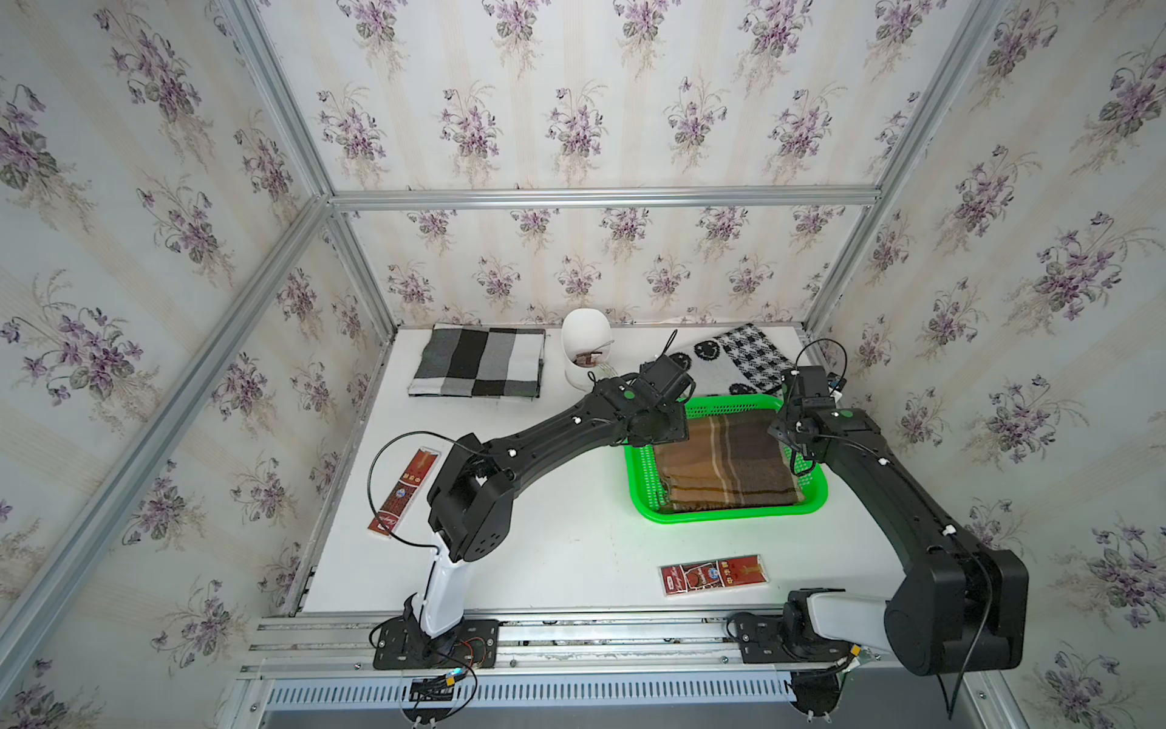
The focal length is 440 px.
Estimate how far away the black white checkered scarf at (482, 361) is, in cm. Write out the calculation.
Real size ~ 31.0 cm
Edges: (421, 361), (542, 361)
Size in pixels = 542 - 421 = 121 px
Distance = focal length * real size / size in pixels = 440 * 31.0 / 121 = 112.7 cm
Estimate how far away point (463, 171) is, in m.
0.947
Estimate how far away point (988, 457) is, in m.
0.752
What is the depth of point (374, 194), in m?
0.965
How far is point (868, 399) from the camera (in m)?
1.057
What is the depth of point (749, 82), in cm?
83.4
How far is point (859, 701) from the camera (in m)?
0.704
